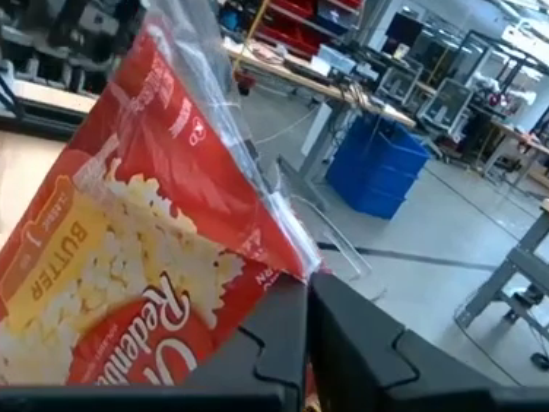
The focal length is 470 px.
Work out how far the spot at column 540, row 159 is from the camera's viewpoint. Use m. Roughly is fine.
5.4 meters

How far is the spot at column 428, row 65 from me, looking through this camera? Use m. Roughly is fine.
5.3 meters

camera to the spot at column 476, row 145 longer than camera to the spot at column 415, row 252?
Yes

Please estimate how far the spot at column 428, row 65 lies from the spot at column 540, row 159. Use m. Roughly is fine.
1.7 meters

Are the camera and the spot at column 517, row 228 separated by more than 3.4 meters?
Yes

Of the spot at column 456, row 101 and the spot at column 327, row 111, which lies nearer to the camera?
The spot at column 327, row 111

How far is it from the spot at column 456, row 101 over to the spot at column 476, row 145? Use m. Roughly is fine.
0.6 meters

